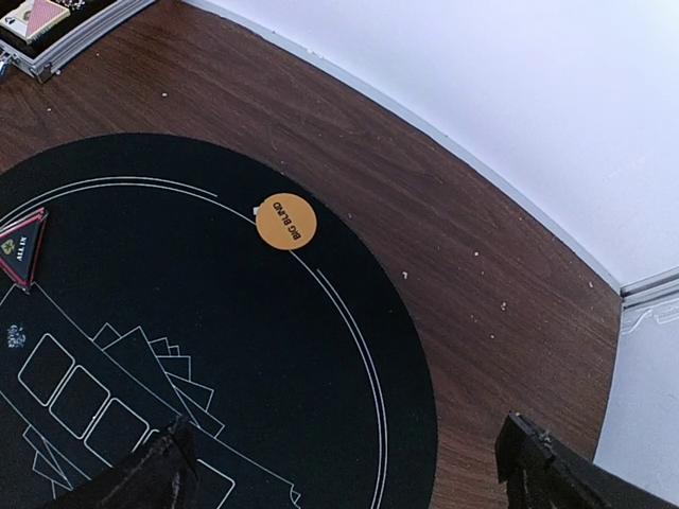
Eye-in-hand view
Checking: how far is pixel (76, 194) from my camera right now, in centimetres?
I'd estimate 23.5 centimetres.
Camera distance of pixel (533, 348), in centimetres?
The depth is 32.6 centimetres.
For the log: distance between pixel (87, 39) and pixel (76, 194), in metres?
Just about 0.195 metres.
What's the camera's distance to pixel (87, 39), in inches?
Close to 10.7 inches.
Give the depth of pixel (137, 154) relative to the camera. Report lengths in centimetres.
Depth: 26.3 centimetres.
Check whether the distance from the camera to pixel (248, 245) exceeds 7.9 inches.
yes
